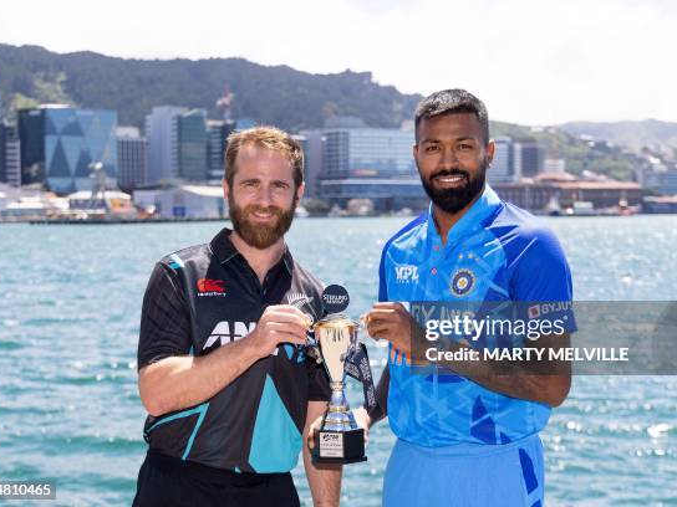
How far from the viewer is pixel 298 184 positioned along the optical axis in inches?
159

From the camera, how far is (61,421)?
15180 mm

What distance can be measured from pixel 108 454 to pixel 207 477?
9750 millimetres

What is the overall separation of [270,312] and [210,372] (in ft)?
1.04

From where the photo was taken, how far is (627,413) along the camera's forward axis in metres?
16.1

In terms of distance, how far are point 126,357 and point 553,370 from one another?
19.4 metres

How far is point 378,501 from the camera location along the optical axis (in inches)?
437

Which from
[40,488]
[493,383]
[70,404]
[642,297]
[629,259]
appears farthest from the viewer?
[629,259]

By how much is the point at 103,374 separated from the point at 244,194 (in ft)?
53.4

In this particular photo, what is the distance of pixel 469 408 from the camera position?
364 centimetres

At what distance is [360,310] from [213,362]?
91.9 feet

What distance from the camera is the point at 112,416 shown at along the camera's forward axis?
1540 centimetres

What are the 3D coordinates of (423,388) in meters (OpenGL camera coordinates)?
(0.32, -0.50, -3.71)

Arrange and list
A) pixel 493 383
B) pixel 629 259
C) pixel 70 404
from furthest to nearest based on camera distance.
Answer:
pixel 629 259, pixel 70 404, pixel 493 383

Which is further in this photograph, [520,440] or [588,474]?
[588,474]

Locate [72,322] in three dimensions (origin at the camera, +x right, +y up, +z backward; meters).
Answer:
(-8.19, -2.13, -30.59)

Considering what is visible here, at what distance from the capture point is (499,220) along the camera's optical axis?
3.68 metres

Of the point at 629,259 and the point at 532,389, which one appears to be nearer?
the point at 532,389

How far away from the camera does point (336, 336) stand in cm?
365

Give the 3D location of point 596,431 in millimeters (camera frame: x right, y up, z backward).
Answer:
(3848, -2661, -14767)

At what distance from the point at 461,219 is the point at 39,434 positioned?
11.8 metres

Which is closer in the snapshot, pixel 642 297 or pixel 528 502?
pixel 528 502

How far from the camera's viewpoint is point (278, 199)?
3.89 m
